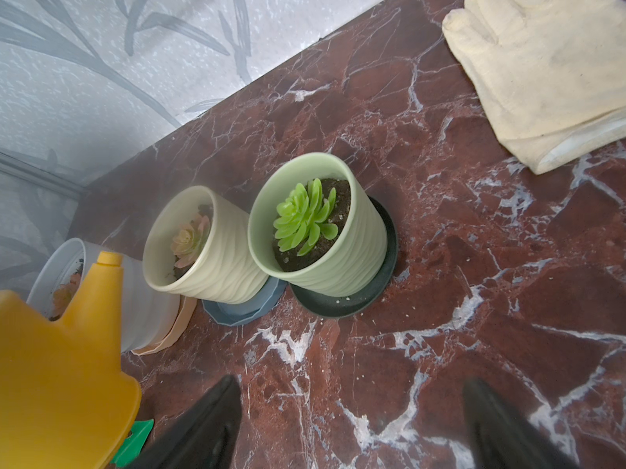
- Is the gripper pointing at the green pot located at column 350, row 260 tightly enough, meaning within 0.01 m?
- nope
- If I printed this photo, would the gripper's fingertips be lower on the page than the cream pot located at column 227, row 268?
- yep
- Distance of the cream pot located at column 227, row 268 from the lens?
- 0.259 m
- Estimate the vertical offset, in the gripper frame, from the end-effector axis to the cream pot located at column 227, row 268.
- down by 0.054 m
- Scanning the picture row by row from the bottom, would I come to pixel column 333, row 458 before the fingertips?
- yep
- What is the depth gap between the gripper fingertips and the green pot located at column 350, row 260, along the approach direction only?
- 0.114 m
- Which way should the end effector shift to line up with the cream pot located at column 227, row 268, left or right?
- left
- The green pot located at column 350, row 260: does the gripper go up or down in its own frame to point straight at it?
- down
